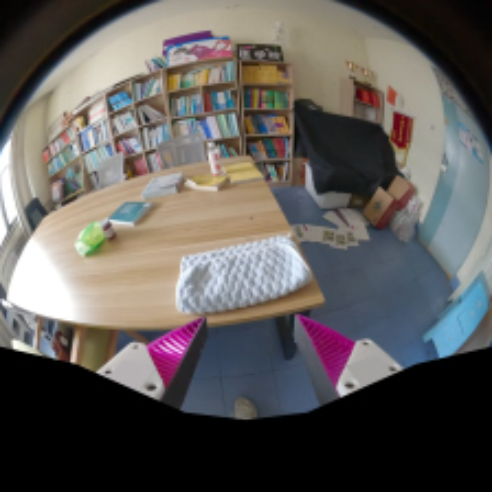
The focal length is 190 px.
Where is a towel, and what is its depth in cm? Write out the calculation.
Location: (242, 273)
Opposite edges: (177, 290), (304, 262)
Size in the image = sqrt((304 - 177)**2 + (290 - 262)**2) = 130 px
Real size ~ 32.9 cm
Depth = focal length * real size / size in the image = 190 * 32.9 / 130 = 48.1 cm
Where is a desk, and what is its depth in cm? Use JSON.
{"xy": [132, 264], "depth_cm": 59.4}
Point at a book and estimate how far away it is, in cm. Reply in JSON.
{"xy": [135, 214], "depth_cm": 81.0}
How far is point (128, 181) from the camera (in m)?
1.282
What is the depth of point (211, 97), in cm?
169.3
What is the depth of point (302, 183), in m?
2.474
